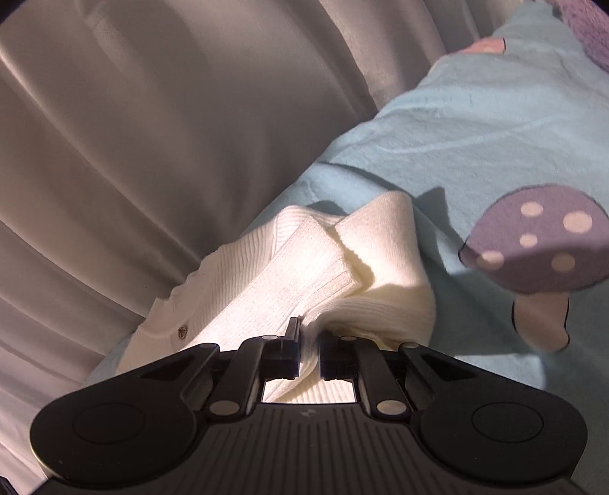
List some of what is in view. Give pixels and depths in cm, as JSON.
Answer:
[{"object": "bed", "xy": [476, 126], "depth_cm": 17.6}, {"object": "white ribbed cardigan", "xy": [305, 267], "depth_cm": 15.9}, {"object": "blue blanket", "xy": [438, 126], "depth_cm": 20.0}]

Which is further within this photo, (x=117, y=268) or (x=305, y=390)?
(x=117, y=268)

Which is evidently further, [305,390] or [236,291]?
[236,291]

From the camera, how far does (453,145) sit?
0.184 meters

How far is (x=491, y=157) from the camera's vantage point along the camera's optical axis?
0.159 m

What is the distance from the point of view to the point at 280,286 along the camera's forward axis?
0.167m

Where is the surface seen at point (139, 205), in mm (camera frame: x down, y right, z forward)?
(-74, -228, 332)

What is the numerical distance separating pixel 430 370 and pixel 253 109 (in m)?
0.341

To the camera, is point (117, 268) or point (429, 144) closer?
point (429, 144)

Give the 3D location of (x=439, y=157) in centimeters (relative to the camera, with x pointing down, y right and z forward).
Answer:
(-7.7, 9.8, 18.9)

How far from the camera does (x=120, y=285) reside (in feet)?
1.231

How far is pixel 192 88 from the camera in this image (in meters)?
0.268

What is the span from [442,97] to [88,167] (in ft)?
1.337

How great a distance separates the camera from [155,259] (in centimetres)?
39.8

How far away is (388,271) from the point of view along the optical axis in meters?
0.138

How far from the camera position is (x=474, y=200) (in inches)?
6.08

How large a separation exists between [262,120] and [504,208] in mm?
294

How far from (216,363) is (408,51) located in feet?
1.343
